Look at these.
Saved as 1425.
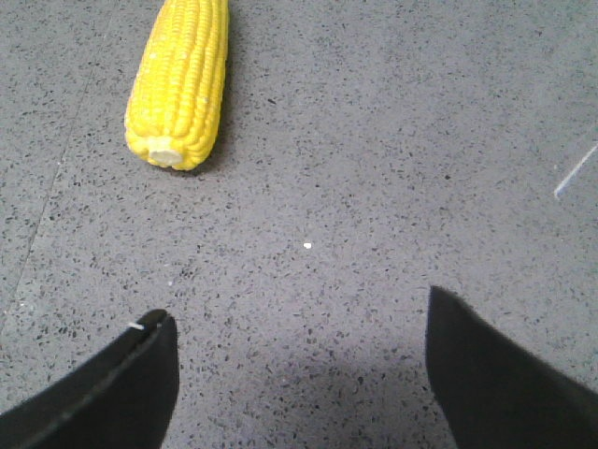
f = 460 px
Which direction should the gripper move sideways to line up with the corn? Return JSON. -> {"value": "left"}
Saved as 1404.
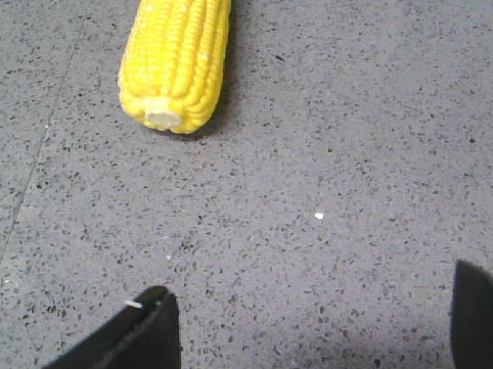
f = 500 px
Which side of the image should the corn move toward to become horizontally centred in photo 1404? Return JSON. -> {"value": "right"}
